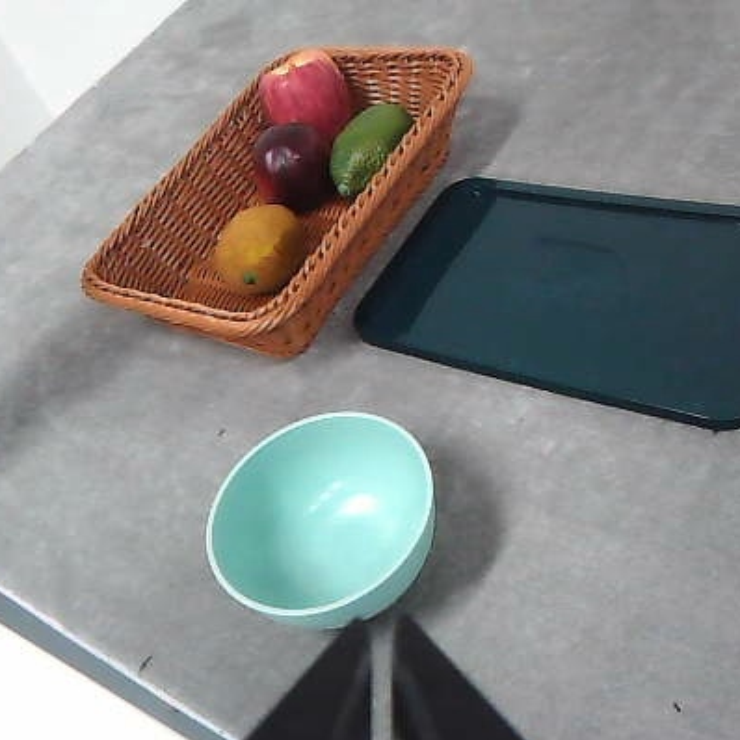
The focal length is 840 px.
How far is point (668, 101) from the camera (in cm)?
61.1
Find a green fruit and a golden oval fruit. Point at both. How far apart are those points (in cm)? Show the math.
Green fruit: pixel (367, 147), depth ≈ 59.0 cm
Golden oval fruit: pixel (255, 248), depth ≈ 56.0 cm
Offset in the image plane ≈ 10.7 cm
Depth offset = 59.0 − 56.0 = 3.0 cm
Straight-line distance = √(offset in the image plane² + depth offset²) = √(10.7² + 3.0²) = 11.1 cm
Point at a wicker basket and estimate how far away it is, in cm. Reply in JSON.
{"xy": [168, 261], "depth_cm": 63.4}
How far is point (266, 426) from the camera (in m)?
0.539
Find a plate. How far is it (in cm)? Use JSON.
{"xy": [605, 300], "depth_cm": 51.0}
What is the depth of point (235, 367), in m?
0.581
